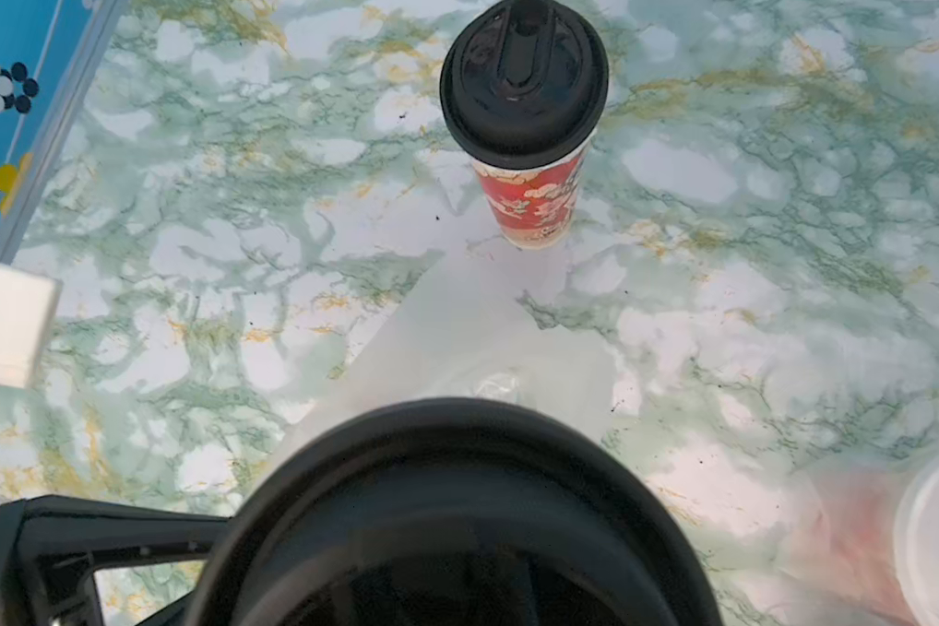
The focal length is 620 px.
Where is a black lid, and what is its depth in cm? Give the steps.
Position in the image: (524, 69)
Opposite edges: (466, 27), (582, 142)
Apparent span = √((582 - 466)² + (142 - 27)²) = 163 px
Physical span ≈ 8.5 cm
Depth = focal length × physical span / apparent span = 620 × 8.5 / 163 = 32.3 cm
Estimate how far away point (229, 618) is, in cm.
9.1
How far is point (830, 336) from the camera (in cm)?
43.0
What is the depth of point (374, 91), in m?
0.532
